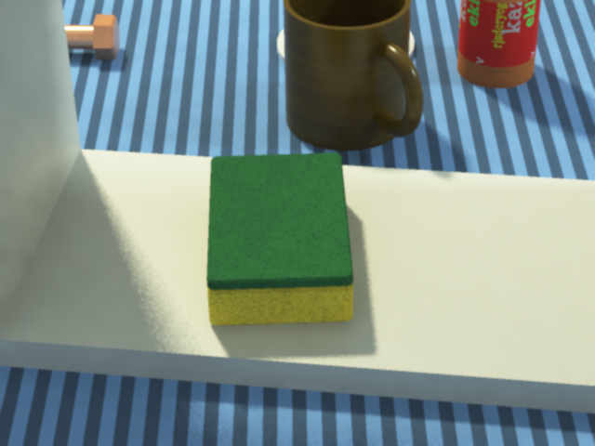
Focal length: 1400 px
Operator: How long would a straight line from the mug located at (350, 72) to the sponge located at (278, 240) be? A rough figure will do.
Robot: ~6 inches
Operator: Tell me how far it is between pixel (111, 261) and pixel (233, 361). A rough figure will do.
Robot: ~4 inches
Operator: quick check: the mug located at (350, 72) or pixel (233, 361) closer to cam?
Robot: pixel (233, 361)
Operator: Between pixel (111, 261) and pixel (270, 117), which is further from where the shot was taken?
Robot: pixel (270, 117)
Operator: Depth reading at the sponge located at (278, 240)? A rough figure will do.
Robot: ~26 inches
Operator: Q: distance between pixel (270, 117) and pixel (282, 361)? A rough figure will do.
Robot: ~9 inches
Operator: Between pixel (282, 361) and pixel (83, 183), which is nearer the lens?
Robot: pixel (282, 361)
